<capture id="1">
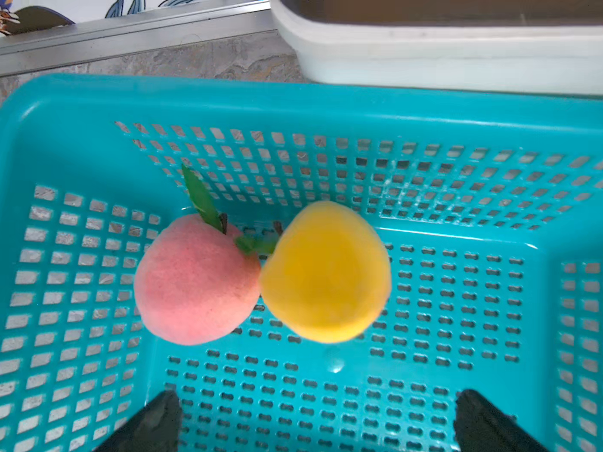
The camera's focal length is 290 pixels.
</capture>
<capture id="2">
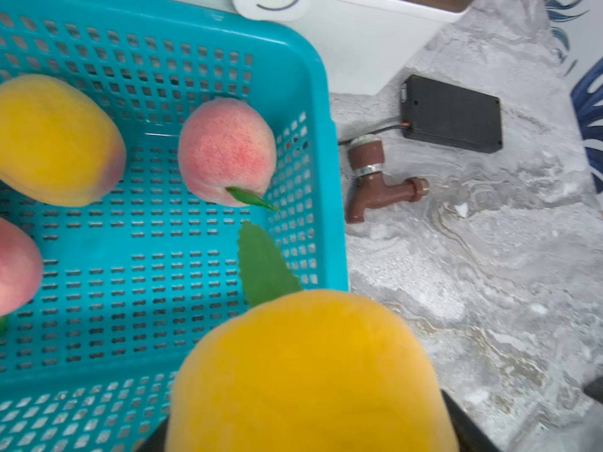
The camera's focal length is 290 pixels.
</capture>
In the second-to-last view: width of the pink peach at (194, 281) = 6.5 cm
